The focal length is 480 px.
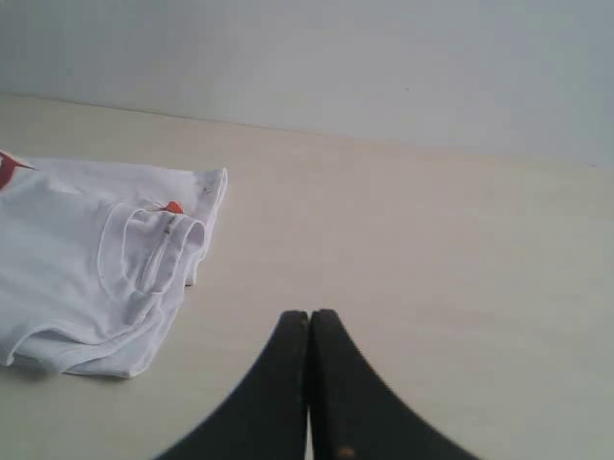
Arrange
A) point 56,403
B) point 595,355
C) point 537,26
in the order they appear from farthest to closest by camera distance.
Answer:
point 537,26 > point 595,355 > point 56,403

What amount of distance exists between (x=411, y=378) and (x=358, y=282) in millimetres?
100

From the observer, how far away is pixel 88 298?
36.5 centimetres

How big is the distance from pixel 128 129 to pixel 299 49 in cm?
24.2

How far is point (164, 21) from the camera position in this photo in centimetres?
60.6

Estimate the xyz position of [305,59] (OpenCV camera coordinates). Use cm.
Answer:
(-0.2, -21.7, 60.7)

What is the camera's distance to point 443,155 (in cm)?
65.3

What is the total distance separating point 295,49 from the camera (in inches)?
23.60

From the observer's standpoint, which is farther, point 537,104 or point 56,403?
point 537,104

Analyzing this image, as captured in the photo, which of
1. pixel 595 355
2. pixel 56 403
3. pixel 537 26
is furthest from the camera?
pixel 537 26

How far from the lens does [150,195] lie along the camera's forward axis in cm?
49.1

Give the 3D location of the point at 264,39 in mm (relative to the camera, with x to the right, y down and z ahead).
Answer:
(-54, -240, 598)

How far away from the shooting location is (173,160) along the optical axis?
22.14 inches

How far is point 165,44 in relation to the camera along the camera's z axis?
0.622m

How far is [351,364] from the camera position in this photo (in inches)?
3.54

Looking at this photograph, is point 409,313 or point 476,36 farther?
point 476,36

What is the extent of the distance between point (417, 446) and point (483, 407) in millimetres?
295

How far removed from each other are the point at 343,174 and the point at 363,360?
49.5 centimetres

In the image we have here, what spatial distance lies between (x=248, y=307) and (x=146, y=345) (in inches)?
3.11

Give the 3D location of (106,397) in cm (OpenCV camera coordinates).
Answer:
(-12.4, 10.3, 30.2)

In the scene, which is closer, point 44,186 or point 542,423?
point 542,423

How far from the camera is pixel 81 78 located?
66.0 cm

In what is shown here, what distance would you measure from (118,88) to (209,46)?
0.498ft
